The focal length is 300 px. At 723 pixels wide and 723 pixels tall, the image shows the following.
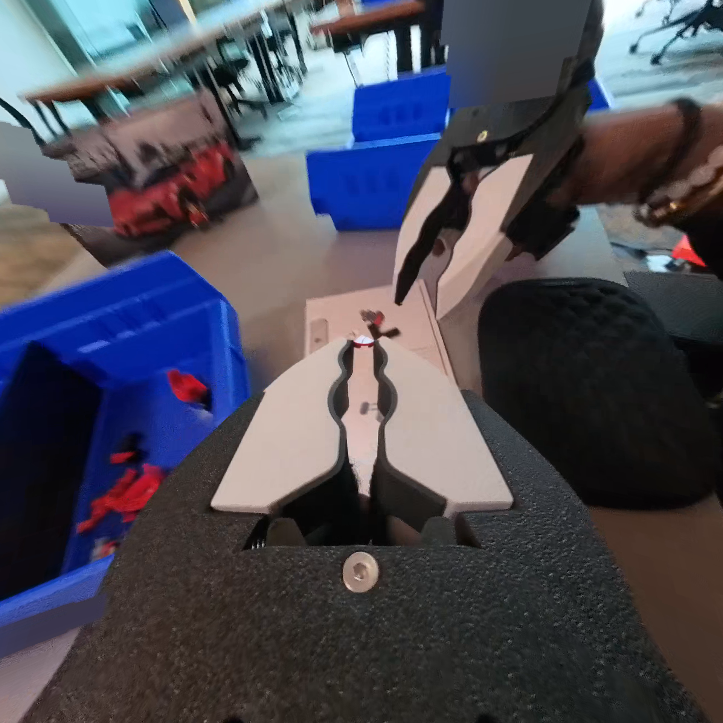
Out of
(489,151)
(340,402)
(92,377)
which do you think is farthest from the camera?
(92,377)

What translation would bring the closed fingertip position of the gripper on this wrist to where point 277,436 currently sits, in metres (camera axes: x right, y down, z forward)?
(-0.022, 0.028, -0.064)

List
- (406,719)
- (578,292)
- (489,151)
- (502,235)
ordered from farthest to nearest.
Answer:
(578,292) → (489,151) → (502,235) → (406,719)

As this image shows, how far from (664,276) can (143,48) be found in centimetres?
337.6

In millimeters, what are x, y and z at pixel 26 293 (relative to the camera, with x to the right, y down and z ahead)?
(-2091, -427, 1894)

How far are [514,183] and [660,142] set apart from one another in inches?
3.93

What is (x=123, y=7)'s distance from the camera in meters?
3.636

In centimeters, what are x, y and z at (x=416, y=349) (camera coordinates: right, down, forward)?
(4.9, -1.0, 26.7)

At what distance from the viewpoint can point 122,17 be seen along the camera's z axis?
3.677 meters

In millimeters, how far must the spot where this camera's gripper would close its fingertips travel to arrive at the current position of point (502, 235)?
93

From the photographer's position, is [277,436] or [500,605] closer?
[500,605]

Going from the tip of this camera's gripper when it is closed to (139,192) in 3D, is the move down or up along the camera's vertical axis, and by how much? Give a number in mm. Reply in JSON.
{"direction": "up", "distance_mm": 228}

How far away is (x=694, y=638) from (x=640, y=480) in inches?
2.71

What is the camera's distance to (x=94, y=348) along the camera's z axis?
0.265m

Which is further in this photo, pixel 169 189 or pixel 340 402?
pixel 169 189

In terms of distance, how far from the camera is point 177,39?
2.110 metres

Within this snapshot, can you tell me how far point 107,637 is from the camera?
0.046 metres

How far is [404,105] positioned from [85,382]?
0.512 meters

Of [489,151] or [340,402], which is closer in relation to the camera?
[340,402]

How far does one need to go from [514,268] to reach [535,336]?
0.348 feet

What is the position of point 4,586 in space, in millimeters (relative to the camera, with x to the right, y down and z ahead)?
(-205, 129, 174)

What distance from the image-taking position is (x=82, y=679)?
42 mm

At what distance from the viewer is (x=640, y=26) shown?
264.4 centimetres

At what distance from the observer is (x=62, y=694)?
0.136 feet

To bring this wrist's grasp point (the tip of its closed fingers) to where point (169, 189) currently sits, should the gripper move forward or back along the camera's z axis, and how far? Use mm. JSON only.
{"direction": "forward", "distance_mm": 295}

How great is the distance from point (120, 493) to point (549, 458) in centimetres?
30.3

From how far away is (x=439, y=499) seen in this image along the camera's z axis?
64mm
